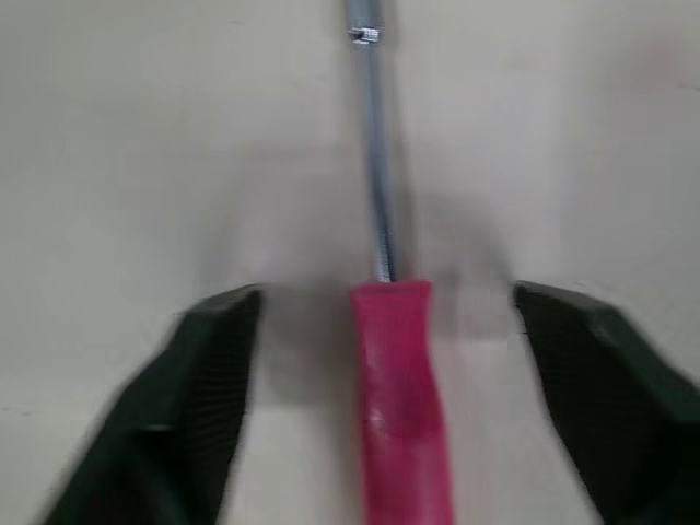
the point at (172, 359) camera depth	6.5 cm
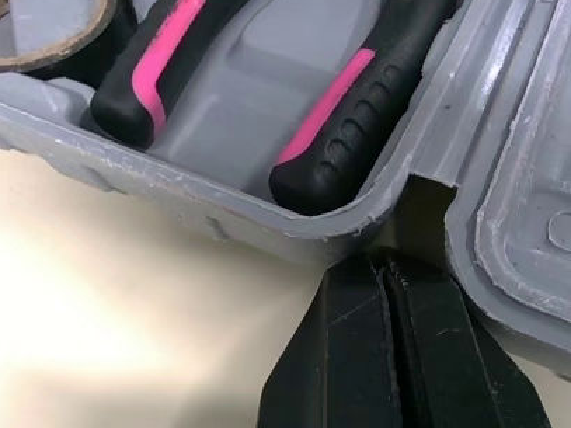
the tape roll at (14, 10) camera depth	12.0 cm
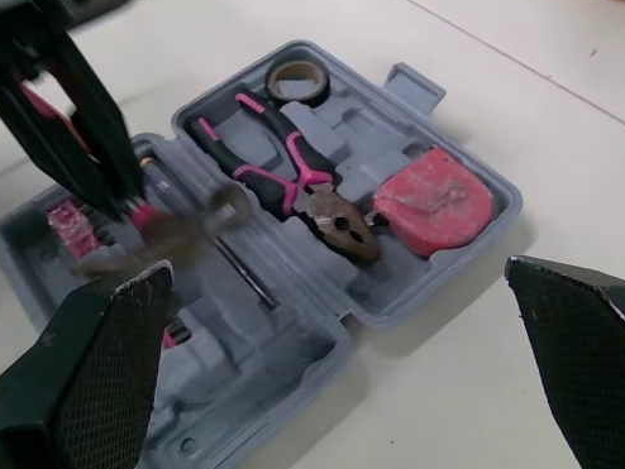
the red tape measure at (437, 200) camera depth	27.2 cm
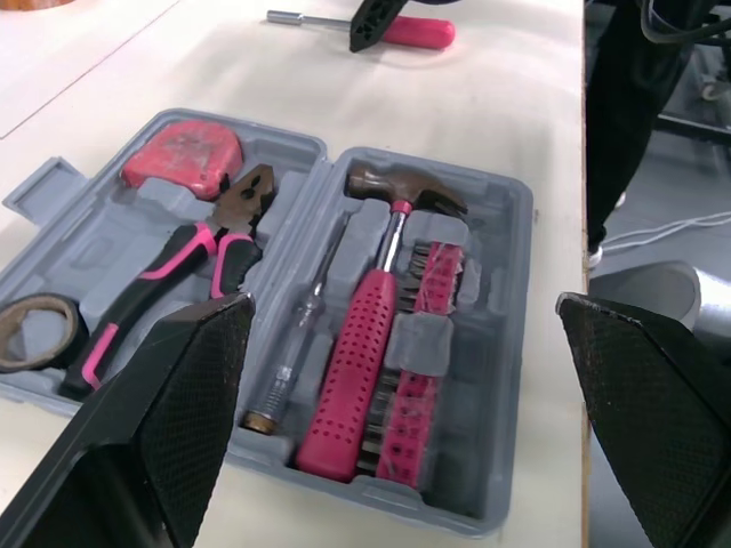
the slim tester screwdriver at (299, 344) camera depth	21.1 cm
